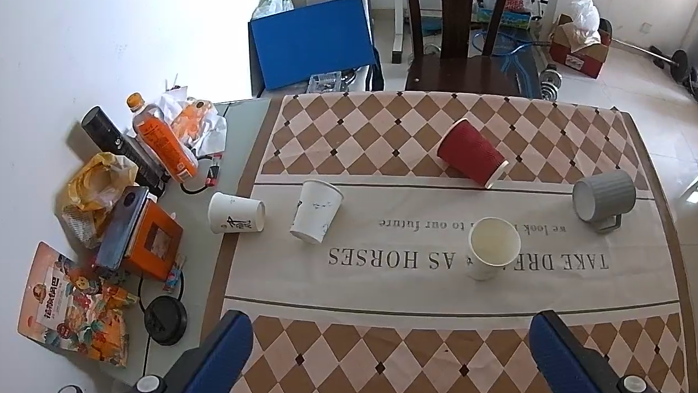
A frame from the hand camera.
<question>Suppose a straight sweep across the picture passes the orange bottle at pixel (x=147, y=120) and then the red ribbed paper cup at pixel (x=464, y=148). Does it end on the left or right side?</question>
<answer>right</answer>
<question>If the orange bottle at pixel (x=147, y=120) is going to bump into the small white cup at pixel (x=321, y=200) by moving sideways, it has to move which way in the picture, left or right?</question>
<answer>right</answer>
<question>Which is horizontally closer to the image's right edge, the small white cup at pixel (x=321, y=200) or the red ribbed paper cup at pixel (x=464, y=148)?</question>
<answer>the red ribbed paper cup</answer>
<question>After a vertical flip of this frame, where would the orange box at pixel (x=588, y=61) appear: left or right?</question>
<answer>right</answer>
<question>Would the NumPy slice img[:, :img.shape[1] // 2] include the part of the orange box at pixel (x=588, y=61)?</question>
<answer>no</answer>
